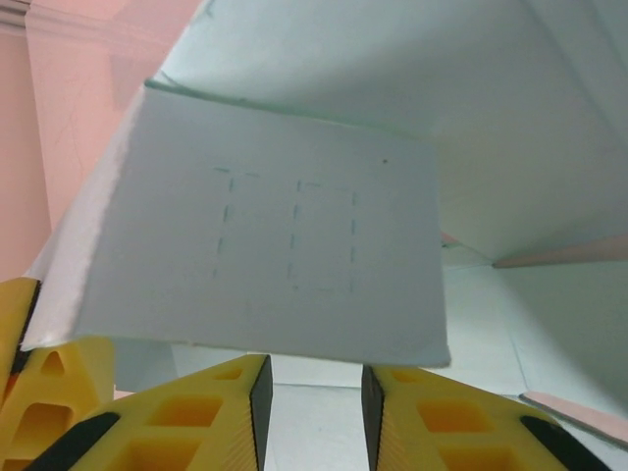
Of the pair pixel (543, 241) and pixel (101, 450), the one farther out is pixel (543, 241).
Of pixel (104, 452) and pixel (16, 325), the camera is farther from pixel (16, 325).
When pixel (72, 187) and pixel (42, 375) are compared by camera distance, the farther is pixel (72, 187).
